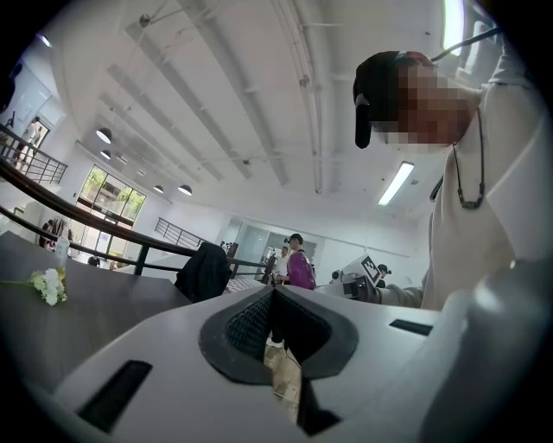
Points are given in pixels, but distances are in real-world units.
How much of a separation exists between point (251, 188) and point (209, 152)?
1.855 m

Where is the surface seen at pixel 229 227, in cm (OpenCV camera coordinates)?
(-187.3, 24.4, 519.2)

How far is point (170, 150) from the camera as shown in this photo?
362.0cm

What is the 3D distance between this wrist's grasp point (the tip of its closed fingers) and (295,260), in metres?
0.139

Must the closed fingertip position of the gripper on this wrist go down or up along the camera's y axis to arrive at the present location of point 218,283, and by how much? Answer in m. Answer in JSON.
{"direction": "down", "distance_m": 0.544}

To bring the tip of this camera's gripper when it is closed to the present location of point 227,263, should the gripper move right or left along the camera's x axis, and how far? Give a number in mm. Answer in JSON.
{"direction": "left", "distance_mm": 494}

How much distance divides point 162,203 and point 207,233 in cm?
356.8

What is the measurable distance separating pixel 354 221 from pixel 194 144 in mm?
5215

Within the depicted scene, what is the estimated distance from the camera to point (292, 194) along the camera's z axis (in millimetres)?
3980

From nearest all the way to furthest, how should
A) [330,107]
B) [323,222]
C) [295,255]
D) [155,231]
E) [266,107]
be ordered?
1. [295,255]
2. [330,107]
3. [266,107]
4. [323,222]
5. [155,231]

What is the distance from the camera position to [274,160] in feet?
10.238

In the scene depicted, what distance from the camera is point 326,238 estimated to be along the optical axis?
3223 mm

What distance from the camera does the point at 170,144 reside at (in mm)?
3330

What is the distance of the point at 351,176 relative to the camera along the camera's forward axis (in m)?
2.647

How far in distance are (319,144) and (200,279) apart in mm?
2557

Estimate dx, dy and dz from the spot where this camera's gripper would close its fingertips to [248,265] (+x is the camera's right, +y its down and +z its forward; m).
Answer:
(-0.482, 0.720, 2.133)

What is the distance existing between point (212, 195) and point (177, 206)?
2229 millimetres

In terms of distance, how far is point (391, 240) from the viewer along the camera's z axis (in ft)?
8.232

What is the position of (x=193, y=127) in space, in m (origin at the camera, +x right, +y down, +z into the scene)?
(-2.211, -2.586, 2.762)

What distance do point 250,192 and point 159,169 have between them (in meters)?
4.402

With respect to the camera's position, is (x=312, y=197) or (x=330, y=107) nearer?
(x=330, y=107)

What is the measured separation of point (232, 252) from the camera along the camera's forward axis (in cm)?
388.9

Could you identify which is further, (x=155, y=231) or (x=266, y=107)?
(x=155, y=231)

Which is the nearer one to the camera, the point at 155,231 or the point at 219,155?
the point at 219,155

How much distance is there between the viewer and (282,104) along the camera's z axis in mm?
1803

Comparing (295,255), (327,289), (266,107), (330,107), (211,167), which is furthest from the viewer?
(211,167)

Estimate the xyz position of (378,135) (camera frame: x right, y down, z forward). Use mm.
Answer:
(1701, -1421, 1560)
